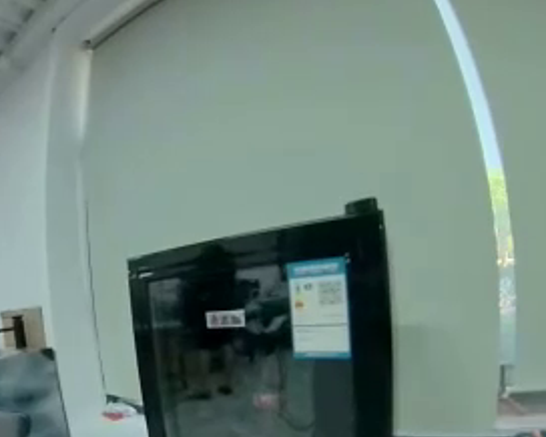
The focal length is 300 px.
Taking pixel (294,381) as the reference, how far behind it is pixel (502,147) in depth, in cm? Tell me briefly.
Depth difference is 49.0 cm.
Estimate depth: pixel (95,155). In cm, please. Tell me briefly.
It's 149.4 cm away.
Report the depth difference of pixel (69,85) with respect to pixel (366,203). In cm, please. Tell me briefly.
About 121.5 cm.
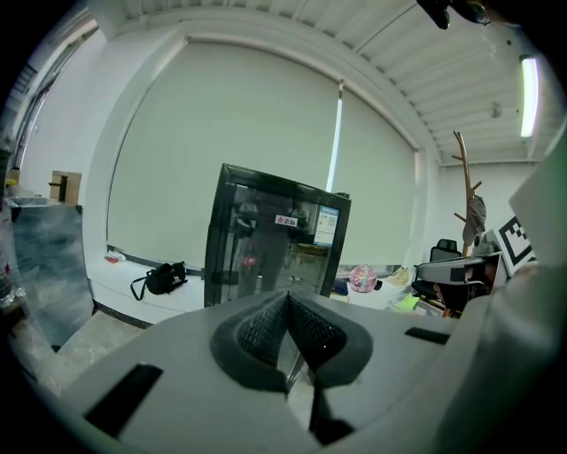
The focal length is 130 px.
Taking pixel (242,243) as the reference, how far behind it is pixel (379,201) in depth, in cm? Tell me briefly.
Depth difference is 99.4 cm.
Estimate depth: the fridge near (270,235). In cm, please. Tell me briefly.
It's 33.1 cm away.
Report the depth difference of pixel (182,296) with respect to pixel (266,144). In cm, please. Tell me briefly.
About -24.8 cm.
